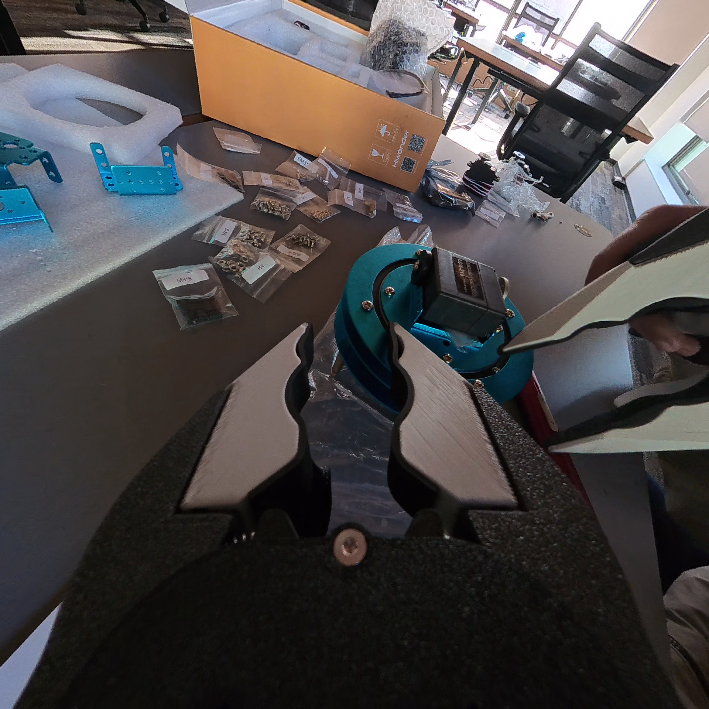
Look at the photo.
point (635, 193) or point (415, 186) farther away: point (635, 193)
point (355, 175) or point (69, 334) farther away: point (355, 175)
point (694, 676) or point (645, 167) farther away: point (645, 167)
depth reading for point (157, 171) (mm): 248
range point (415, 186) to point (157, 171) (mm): 299
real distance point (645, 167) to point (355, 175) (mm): 5506
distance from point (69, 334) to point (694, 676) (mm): 589
